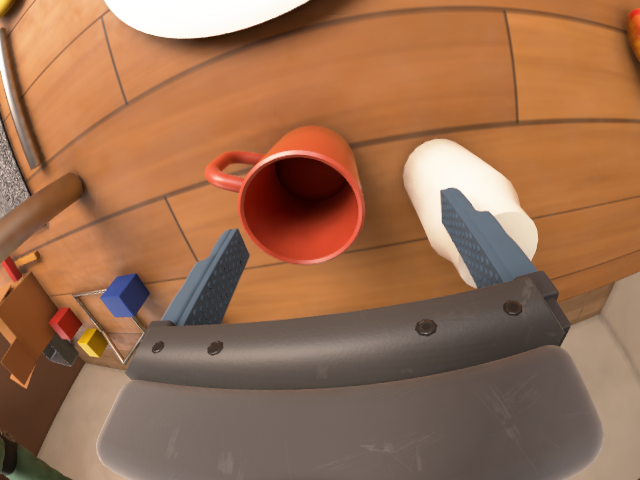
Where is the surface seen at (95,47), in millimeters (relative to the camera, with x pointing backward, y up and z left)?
(-186, 202, 235)

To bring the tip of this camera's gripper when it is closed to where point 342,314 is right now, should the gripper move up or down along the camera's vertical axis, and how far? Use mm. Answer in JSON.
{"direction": "down", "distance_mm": 26}

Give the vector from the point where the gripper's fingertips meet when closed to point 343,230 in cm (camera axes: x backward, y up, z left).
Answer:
(-5.0, -0.2, -0.7)

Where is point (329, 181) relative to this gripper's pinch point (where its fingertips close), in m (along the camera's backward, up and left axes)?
(-0.104, 0.045, 0.001)

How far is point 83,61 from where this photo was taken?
0.632ft

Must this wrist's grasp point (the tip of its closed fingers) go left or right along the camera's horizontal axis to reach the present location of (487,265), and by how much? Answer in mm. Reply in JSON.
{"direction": "right", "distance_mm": 48}

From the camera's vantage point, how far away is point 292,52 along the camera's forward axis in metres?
0.201

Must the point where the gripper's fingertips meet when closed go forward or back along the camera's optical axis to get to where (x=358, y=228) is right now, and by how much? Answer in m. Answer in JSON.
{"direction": "forward", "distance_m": 0.025}

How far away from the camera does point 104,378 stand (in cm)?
213.6

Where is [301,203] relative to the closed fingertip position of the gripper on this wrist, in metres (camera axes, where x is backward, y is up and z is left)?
(-0.111, 0.025, 0.027)

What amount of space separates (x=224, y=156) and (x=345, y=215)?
10.4cm

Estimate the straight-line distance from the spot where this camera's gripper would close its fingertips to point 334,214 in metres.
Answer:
0.083

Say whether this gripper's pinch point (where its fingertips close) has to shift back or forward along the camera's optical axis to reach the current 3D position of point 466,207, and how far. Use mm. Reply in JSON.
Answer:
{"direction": "back", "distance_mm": 37}

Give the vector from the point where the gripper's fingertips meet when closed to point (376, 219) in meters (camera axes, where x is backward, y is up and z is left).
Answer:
(-0.129, 0.012, -0.046)

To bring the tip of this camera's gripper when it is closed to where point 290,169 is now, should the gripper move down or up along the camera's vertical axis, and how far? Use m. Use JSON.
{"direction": "up", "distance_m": 0.055}

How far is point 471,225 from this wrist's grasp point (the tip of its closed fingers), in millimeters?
70

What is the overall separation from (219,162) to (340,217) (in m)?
0.101

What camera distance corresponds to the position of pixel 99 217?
0.990ft

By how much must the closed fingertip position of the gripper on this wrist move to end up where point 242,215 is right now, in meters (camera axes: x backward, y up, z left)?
(-0.026, 0.007, 0.059)

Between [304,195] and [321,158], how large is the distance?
112 mm
